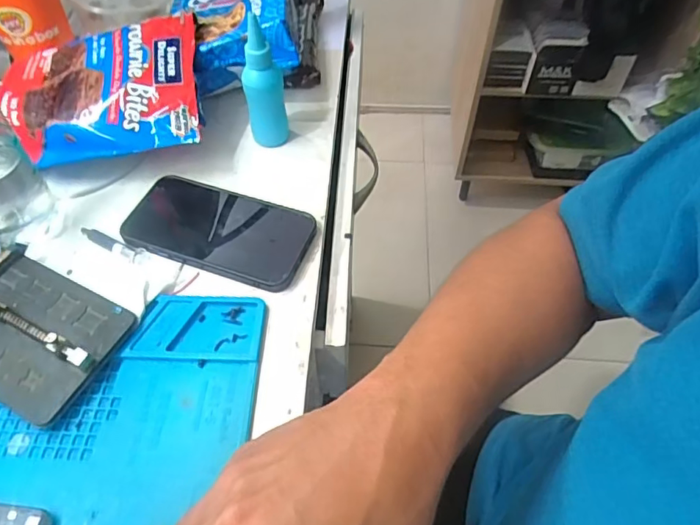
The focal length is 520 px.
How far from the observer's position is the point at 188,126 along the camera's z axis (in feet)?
1.48

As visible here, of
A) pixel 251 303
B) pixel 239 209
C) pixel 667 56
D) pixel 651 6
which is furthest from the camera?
pixel 667 56

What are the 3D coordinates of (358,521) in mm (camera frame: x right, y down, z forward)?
(3, 108, 225)

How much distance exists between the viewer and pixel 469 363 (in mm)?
292

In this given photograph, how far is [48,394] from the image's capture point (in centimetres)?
33.2

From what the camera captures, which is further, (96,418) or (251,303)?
(251,303)

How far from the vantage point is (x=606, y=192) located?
13.12 inches

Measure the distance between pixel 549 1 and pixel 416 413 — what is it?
115.1 cm

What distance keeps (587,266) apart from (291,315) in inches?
8.07

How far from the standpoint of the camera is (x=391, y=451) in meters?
0.24

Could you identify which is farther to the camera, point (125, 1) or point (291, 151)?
point (125, 1)

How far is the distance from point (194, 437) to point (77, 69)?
0.36m

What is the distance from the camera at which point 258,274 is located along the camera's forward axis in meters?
0.39

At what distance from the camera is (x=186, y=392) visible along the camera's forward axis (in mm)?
343

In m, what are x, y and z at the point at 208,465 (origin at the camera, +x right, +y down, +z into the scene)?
(-0.085, 0.120, 0.314)

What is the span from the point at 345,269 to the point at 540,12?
3.294ft

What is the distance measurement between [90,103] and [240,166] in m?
0.14

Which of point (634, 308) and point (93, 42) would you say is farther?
point (93, 42)

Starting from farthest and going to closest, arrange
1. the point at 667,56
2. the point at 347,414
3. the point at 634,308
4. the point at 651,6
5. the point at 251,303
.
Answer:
1. the point at 667,56
2. the point at 651,6
3. the point at 251,303
4. the point at 634,308
5. the point at 347,414

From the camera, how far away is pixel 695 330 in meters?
0.27

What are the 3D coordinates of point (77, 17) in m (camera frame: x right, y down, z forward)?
(-0.310, -0.279, 0.565)

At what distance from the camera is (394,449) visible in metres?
0.24

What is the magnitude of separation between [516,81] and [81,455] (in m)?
1.09
